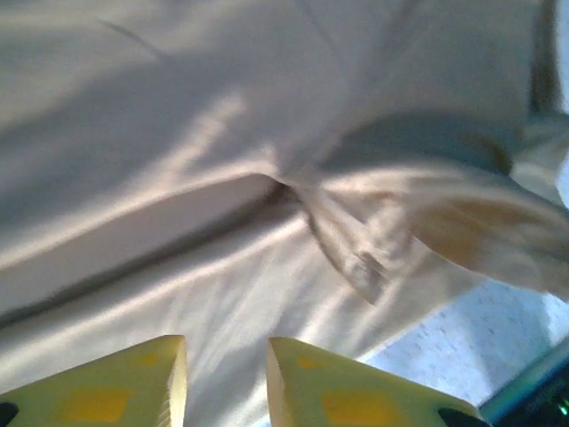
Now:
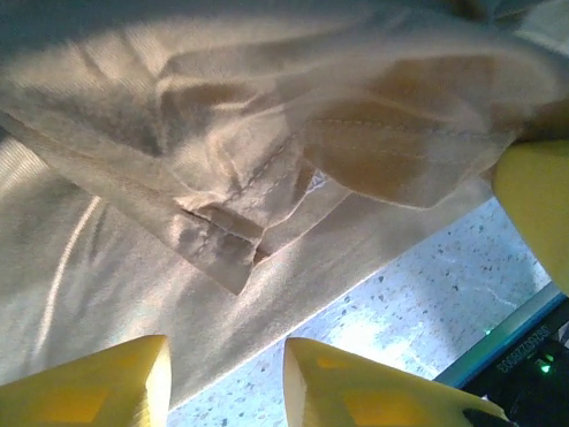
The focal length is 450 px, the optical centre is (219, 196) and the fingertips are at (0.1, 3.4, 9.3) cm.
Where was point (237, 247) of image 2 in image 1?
[377, 277]
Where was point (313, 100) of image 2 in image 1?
[422, 203]
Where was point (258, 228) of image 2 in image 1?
[385, 269]
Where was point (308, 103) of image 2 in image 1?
[419, 203]
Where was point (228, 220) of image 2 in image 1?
[373, 262]
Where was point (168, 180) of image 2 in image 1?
[358, 235]
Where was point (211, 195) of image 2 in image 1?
[369, 246]
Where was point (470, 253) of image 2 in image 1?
[500, 306]
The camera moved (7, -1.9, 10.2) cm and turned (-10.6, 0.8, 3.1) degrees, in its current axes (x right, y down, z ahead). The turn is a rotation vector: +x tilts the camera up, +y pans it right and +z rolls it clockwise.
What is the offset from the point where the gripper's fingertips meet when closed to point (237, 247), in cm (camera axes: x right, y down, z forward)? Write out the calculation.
In image 1: (377, 277)
Lens distortion: small
Without the rotation = (377, 277) rotated by (10.6, -0.8, -3.1) degrees = (370, 184)
Disparity in x = 370 − 237 = 133 px
Pixels from centre = 370 − 219 = 151 px
Depth = (focal length × move right − pixels from centre × move ahead) ÷ disparity = (450 × 7 − 151 × 10.2) ÷ 133 = (3150 − 1540.2) ÷ 133 = 1609.8 ÷ 133 = 12.1 cm
Right of the camera = (x − centre x) × depth ÷ focal length = (237 − 219) × 12.1 ÷ 450 = 0.5 cm
Down from the camera = (y − centre y) × depth ÷ focal length = (247 − 196) × 12.1 ÷ 450 = 1.4 cm
From the fingertips = (right, down, depth) − fingertips = (0.5, 1.4, 12.1) − (0.1, 3.4, 9.3) = (0.4, -2.0, 2.8) cm
Would closing now pinch that exact spot? no
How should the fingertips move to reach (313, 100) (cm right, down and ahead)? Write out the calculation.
In image 1: (422, 203)
Lens distortion: small
Without the rotation = (422, 203) rotated by (10.6, -0.8, -3.1) degrees = (416, 108)
Disparity in x = 416 − 313 = 103 px
Pixels from centre = 416 − 219 = 197 px
Depth = (focal length × move right − pixels from centre × move ahead) ÷ disparity = (450 × 7 − 197 × 10.2) ÷ 103 = (3150 − 2009.4) ÷ 103 = 1140.6 ÷ 103 = 11.1 cm
Right of the camera = (x − centre x) × depth ÷ focal length = (313 − 219) × 11.1 ÷ 450 = 2.3 cm
Down from the camera = (y − centre y) × depth ÷ focal length = (100 − 196) × 11.1 ÷ 450 = -2.4 cm
From the fingertips = (right, down, depth) − fingertips = (2.3, -2.4, 11.1) − (0.1, 3.4, 9.3) = (2.2, -5.8, 1.8) cm
Would closing now pinch that exact spot? no
